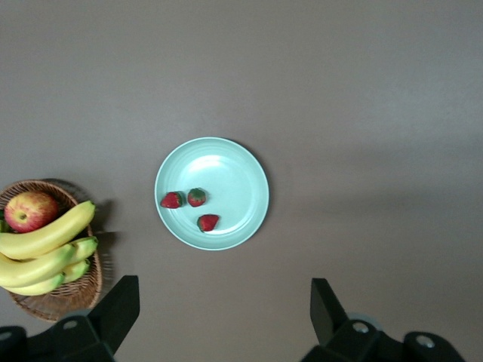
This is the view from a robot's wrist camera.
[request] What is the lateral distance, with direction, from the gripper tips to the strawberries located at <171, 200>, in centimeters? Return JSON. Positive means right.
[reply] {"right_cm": -11.5}
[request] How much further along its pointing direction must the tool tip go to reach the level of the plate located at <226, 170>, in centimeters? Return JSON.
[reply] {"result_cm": 35.9}
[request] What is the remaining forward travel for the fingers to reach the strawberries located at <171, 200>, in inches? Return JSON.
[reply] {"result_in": 13.4}
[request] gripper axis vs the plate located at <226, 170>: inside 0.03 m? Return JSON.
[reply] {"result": false}
